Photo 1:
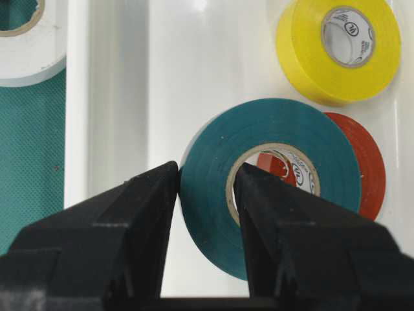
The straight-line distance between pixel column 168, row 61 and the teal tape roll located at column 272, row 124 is 9.9 cm.
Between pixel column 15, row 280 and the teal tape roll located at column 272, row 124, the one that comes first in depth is pixel column 15, row 280.
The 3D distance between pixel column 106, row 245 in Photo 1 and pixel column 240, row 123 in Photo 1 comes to 8.1 cm.
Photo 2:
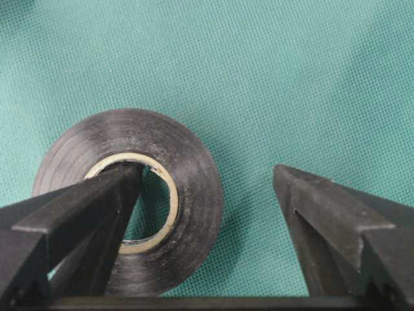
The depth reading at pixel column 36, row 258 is 8.4 cm.
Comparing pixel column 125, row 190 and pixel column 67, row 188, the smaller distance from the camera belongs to pixel column 67, row 188.
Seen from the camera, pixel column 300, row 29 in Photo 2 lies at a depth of 18.1 cm.
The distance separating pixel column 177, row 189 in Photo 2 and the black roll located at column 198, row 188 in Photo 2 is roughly 0.7 cm.
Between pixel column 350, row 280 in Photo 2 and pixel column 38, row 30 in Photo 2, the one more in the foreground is pixel column 350, row 280 in Photo 2.
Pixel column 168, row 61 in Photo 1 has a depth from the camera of 23.1 cm.
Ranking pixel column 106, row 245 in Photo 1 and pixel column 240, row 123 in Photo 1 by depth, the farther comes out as pixel column 240, row 123 in Photo 1.
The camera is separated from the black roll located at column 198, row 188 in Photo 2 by 15.7 cm.
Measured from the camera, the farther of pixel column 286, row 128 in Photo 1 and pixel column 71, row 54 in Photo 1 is pixel column 71, row 54 in Photo 1.
